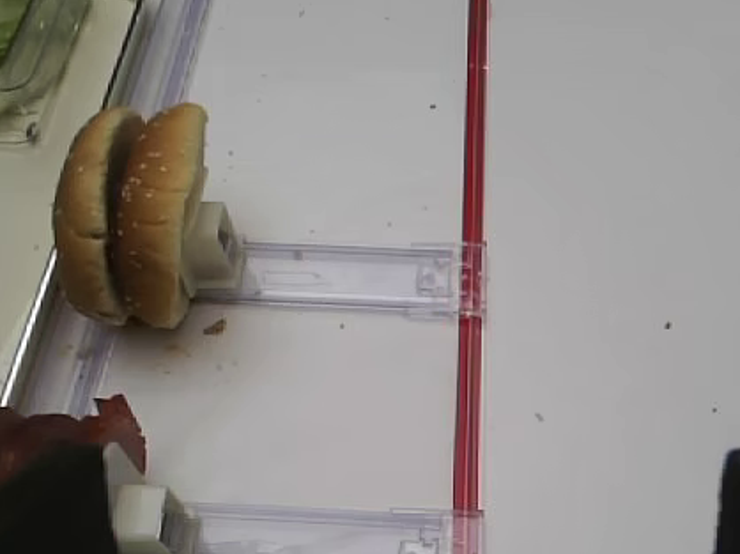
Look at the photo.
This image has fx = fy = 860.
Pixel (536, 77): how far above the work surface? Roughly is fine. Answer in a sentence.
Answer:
Measured up from the work surface, pixel (536, 77) is at 0 millimetres.
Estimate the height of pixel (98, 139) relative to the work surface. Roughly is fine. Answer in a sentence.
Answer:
Pixel (98, 139) is 92 millimetres above the work surface.
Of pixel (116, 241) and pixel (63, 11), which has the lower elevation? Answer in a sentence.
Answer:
Of pixel (116, 241) and pixel (63, 11), pixel (63, 11) is lower.
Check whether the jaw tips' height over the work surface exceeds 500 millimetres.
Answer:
No
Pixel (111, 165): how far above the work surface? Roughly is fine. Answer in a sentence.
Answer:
Pixel (111, 165) is 85 millimetres above the work surface.
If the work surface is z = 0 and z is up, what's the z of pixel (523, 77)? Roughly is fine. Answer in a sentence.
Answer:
Measured up from the work surface, pixel (523, 77) is at 0 millimetres.
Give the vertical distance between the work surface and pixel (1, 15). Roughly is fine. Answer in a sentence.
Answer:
Pixel (1, 15) is 27 millimetres above the work surface.
